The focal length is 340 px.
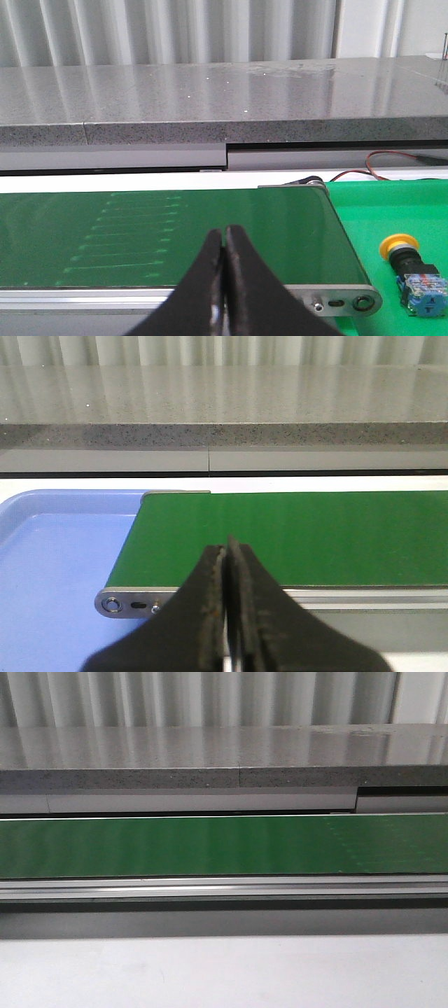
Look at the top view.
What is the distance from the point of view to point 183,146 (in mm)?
525

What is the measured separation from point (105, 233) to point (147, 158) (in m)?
0.26

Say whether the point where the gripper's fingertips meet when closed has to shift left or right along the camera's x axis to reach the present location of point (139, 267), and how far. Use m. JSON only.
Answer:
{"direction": "left", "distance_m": 0.065}

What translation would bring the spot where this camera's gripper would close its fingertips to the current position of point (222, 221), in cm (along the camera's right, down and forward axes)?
(-0.5, 2.2, 18.5)

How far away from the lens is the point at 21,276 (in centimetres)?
24.5

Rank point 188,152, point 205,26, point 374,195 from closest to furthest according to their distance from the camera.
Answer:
point 374,195 < point 188,152 < point 205,26

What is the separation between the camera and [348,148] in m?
0.51

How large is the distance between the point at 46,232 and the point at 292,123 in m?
0.34

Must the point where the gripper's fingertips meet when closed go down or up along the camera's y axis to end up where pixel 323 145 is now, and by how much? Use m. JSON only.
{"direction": "up", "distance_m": 0.054}

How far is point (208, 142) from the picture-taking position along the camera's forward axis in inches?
20.25

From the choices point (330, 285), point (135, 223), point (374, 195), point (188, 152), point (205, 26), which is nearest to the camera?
point (330, 285)

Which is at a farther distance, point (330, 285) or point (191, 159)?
point (191, 159)

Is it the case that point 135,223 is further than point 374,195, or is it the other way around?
point 374,195

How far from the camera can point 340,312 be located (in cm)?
22.9

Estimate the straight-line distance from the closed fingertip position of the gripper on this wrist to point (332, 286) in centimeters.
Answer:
13.9

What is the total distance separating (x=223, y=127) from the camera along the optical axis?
1.649 ft

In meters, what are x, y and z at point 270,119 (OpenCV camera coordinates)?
(0.062, -0.059, 0.495)

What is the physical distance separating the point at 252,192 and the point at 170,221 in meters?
0.09

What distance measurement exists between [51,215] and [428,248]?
1.196ft

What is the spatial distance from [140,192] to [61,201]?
0.248 ft

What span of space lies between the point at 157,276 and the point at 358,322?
16.1 centimetres

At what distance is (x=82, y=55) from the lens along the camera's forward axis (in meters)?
0.97

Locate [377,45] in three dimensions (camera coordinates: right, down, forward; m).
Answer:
(0.405, -0.309, 0.928)

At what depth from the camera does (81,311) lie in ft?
0.77

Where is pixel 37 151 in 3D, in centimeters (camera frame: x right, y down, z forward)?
(-29.2, -1.4, 53.3)

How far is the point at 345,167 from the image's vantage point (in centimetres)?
52.2

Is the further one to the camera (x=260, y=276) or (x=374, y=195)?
(x=374, y=195)
